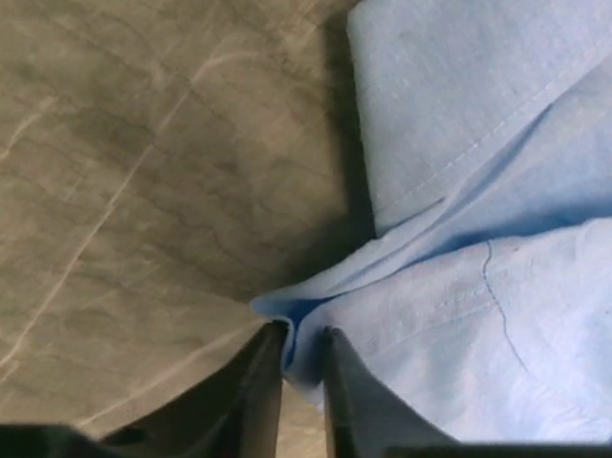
In the pointing direction, the distance still to close between the jaws and the cloth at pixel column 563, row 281 is 34 mm.
The horizontal offset in the image from the tool tip to the cloth is 86 mm right.
